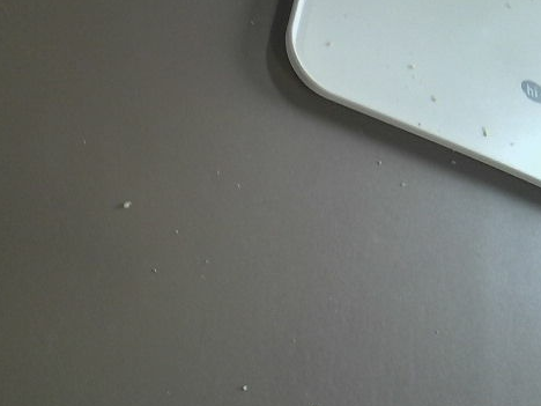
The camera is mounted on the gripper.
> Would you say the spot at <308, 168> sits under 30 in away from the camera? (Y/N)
Y
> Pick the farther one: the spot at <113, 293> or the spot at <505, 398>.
spot at <505, 398>
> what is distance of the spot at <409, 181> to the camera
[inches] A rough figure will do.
11
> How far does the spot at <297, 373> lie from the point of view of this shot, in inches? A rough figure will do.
10
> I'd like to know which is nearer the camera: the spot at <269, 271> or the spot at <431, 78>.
spot at <269, 271>
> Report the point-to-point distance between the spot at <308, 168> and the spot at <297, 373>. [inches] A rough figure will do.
4
